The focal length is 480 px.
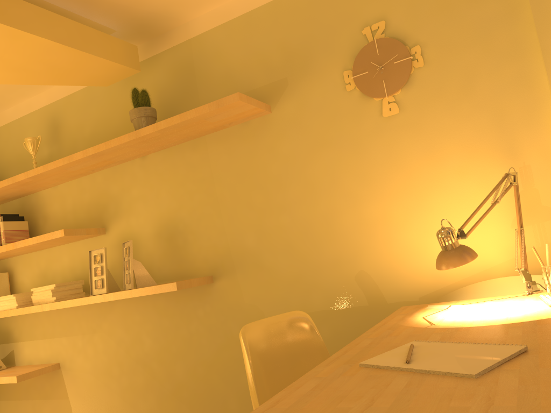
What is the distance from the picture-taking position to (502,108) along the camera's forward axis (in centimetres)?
192

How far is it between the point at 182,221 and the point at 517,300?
173cm

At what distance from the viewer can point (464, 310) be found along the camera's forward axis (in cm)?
164

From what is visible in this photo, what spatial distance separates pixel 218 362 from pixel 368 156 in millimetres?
1343

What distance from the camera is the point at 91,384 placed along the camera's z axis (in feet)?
9.86

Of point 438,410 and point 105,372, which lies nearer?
point 438,410

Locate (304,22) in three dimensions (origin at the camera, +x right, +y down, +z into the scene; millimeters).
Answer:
(142, -907, 2348)

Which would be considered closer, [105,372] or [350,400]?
[350,400]

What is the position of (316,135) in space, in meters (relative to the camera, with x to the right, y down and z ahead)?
(0.20, -0.34, 2.31)

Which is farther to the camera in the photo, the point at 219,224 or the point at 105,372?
the point at 105,372

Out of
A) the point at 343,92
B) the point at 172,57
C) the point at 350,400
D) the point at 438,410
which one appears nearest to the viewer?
the point at 438,410

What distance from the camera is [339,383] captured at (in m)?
1.01

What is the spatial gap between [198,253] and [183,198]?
321 millimetres

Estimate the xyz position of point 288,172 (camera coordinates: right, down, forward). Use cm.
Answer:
(6, -17, 238)

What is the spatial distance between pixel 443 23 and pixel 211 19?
1.23m

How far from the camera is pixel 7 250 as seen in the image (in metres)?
2.95

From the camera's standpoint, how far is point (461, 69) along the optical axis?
200 centimetres

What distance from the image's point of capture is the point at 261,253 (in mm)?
2438

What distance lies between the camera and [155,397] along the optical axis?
2.76 m

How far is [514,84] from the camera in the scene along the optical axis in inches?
75.0

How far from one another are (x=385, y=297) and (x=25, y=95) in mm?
2762

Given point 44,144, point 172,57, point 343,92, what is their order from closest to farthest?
point 343,92
point 172,57
point 44,144

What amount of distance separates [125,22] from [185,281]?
1437mm
